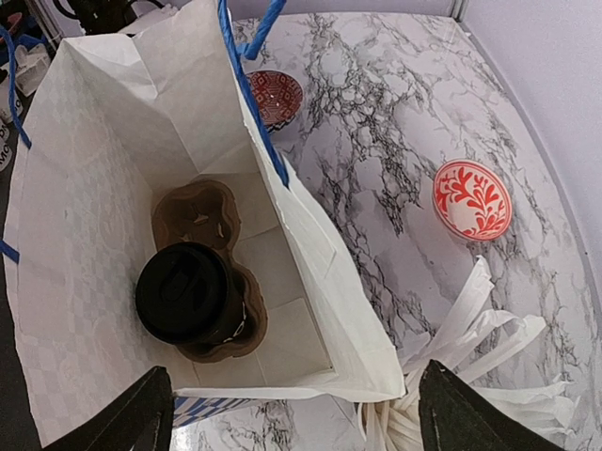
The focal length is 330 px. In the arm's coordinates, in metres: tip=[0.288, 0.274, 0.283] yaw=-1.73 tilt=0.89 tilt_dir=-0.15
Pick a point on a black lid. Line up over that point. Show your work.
Black lid: at (182, 282)
Where the gripper would land: (297, 372)
Gap right in the picture: about -0.090 m
Gap up in the picture: about 0.071 m
Picture right, in the arm's axes = (cos(yaw), sin(yaw)) = (cos(-1.73), sin(-1.73)) = (-0.159, -0.987)
Picture up, in the arm's axes = (-sin(yaw), cos(yaw)) = (0.987, -0.159)
Move = gap right * picture right + gap up * picture up = -0.090 * (-0.159, -0.987) + 0.071 * (0.987, -0.159) = (0.084, 0.078) m
Goal = tip + move = (0.288, 0.274) + (0.084, 0.078) = (0.372, 0.352) m
Length of the move = sqrt(0.084^2 + 0.078^2) = 0.115 m
Lined up to begin with (within 0.02 m)? 0.115 >= 0.02, so no
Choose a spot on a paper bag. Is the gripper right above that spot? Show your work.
Paper bag: at (138, 116)
Where the gripper would land: (297, 372)
Gap right in the picture: about -0.142 m
Gap up in the picture: about 0.209 m
Picture right, in the arm's axes = (cos(yaw), sin(yaw)) = (cos(-1.73), sin(-1.73)) = (-0.159, -0.987)
Picture up, in the arm's axes = (-sin(yaw), cos(yaw)) = (0.987, -0.159)
Move = gap right * picture right + gap up * picture up = -0.142 * (-0.159, -0.987) + 0.209 * (0.987, -0.159) = (0.229, 0.107) m
Goal = tip + move = (0.288, 0.274) + (0.229, 0.107) = (0.517, 0.381) m
Length of the move = sqrt(0.229^2 + 0.107^2) = 0.253 m
Lined up (within 0.02 m)? 0.253 >= 0.02, so no
